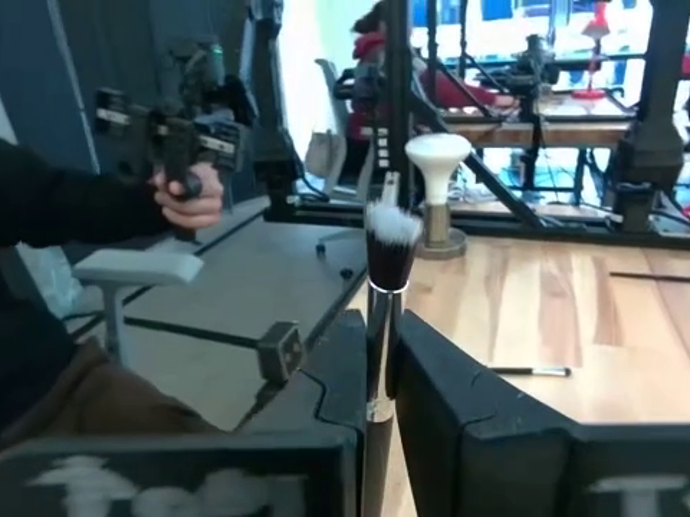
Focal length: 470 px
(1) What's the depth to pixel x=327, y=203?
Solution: 35.8 inches.
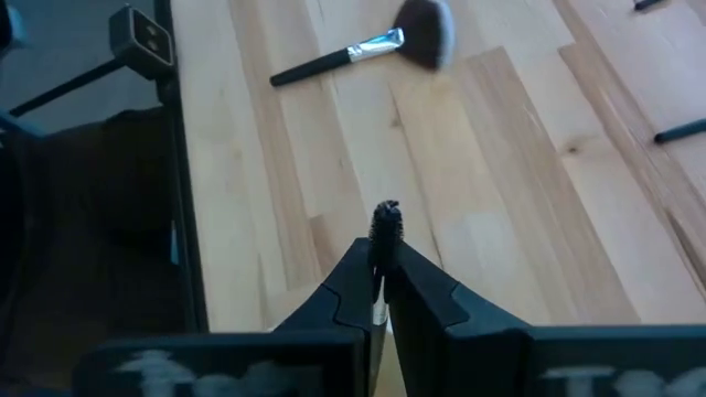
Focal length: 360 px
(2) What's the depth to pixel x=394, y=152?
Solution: 10.5 inches.
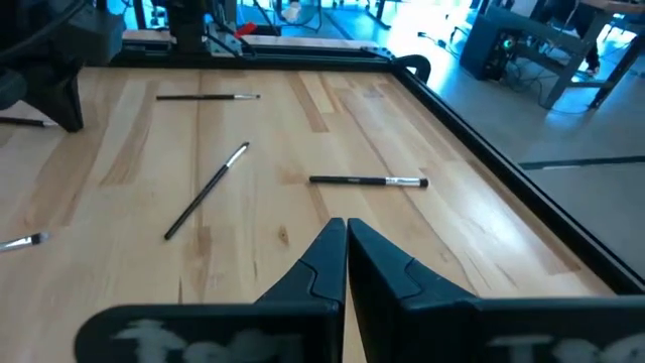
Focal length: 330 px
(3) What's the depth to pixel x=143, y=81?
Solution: 18.8 inches.
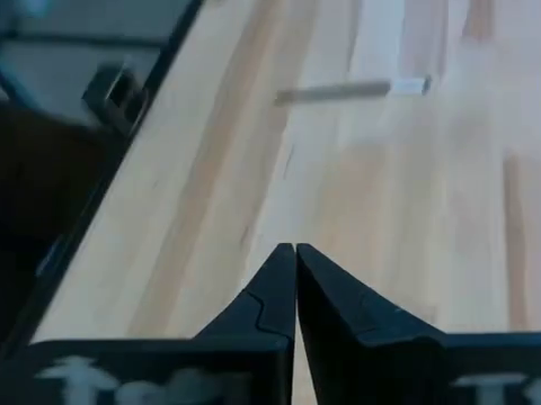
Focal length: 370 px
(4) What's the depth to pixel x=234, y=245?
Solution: 11.1 inches.
